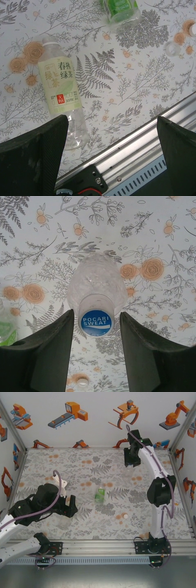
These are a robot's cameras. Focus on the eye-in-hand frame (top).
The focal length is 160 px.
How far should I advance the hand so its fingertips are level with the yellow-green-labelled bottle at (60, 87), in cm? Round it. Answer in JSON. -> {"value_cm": 11}
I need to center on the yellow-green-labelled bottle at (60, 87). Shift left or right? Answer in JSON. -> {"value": "left"}
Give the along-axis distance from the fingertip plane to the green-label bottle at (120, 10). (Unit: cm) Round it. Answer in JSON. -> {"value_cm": 24}
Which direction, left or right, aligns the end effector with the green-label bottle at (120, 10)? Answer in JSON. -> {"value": "right"}
